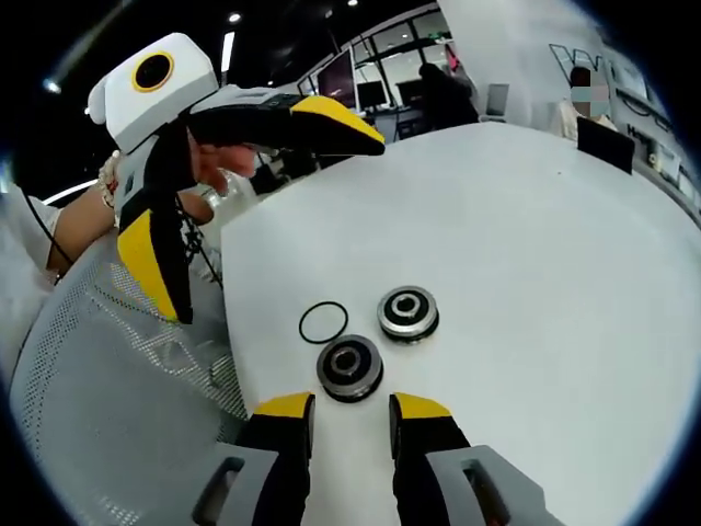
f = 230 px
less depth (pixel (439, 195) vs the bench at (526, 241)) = bench at (526, 241)
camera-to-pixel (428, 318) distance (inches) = 5.7
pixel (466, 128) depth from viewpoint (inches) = 26.0
